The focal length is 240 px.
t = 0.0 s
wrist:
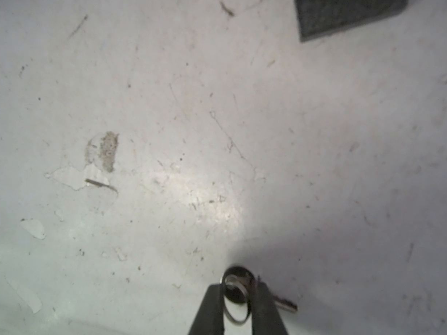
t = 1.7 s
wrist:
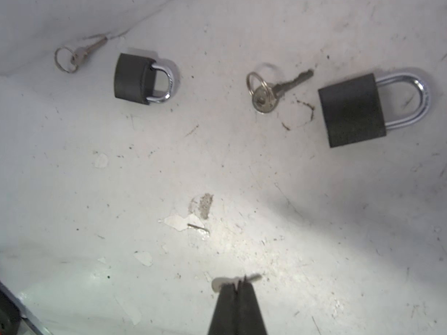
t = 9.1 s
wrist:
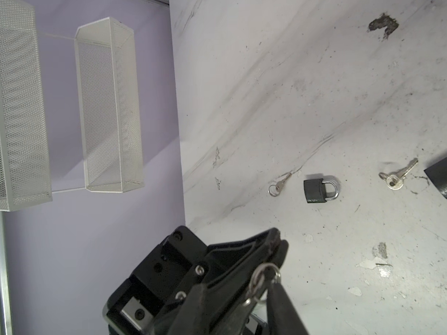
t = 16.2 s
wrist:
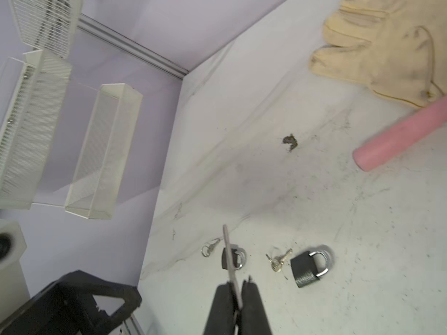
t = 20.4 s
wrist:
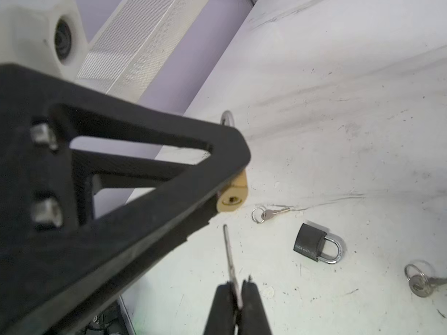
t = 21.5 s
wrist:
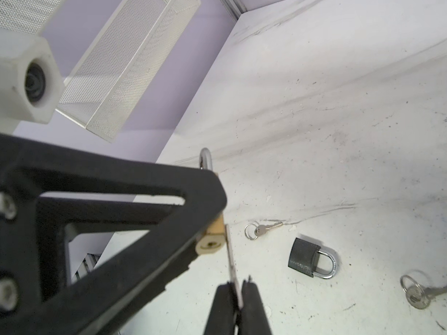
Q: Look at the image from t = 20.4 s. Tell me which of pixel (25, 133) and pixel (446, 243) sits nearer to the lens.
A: pixel (25, 133)
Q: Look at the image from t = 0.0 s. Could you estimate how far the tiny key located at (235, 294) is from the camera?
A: approximately 10.6 cm
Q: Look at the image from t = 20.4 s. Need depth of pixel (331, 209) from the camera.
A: approximately 28.5 cm
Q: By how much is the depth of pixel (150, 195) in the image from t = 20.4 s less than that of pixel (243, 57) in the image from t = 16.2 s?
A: 46.3 cm
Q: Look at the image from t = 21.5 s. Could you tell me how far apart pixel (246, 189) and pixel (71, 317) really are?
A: approximately 32.6 cm
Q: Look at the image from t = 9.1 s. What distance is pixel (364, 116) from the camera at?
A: approximately 28.9 cm
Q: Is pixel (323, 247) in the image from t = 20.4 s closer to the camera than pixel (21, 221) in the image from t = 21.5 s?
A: no
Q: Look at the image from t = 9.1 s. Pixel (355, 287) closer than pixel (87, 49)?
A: yes
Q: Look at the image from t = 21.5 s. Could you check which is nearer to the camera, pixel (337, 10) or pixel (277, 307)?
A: pixel (277, 307)
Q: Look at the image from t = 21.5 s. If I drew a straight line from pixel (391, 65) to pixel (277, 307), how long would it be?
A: approximately 31.8 cm
